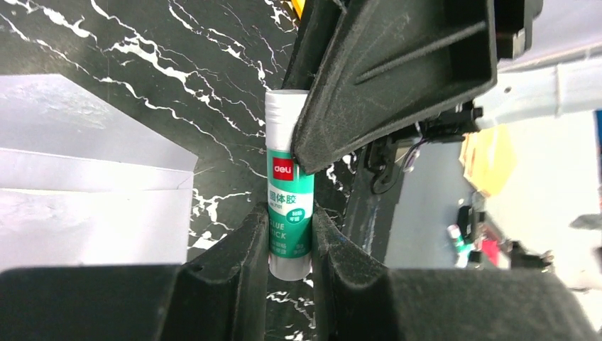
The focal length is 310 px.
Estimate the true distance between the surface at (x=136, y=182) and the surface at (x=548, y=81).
45.0 centimeters.
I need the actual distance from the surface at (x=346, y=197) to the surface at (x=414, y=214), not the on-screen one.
20.9 centimeters.
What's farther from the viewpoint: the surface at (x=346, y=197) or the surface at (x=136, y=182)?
The surface at (x=346, y=197).
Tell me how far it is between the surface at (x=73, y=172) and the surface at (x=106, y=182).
2.2 centimeters.
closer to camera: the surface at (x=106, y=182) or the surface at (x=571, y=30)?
The surface at (x=106, y=182).
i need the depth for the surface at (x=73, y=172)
22.4 centimeters.
